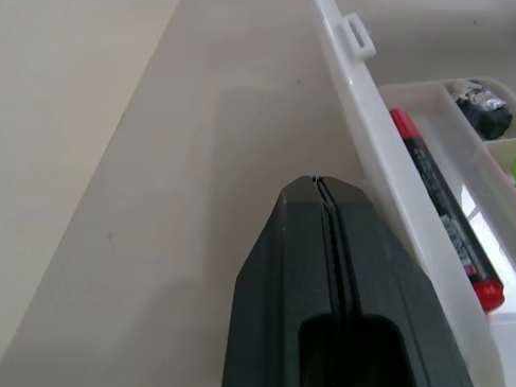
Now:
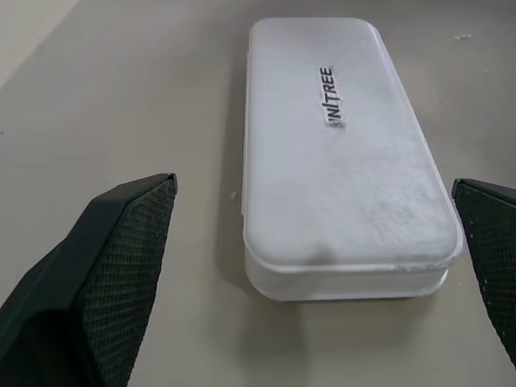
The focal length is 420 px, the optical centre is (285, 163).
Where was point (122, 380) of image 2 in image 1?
on the gripper
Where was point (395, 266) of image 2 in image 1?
out of view
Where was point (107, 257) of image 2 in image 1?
on the gripper
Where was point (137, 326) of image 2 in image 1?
on the gripper
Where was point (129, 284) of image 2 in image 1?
on the gripper
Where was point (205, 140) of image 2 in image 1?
hidden
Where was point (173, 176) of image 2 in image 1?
on the gripper
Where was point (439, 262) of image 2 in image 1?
out of view
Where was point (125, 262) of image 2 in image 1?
on the gripper
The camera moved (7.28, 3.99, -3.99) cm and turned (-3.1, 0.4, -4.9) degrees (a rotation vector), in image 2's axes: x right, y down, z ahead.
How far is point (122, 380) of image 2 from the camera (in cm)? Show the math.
Same point in image 1: it moves with the camera, so can't triangulate
Depth by eye ~ 7.0 cm
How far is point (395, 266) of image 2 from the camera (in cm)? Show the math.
Same point in image 1: out of view, so can't triangulate
Depth by eye ~ 14.7 cm
